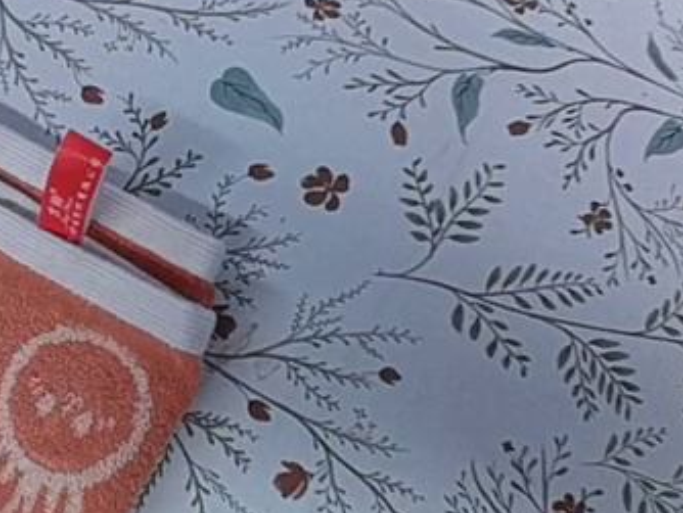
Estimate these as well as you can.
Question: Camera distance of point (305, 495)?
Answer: 21.0 centimeters from the camera.

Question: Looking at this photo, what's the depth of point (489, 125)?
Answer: I'd say 26.6 centimeters.

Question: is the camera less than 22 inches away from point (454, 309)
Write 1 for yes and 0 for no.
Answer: 1

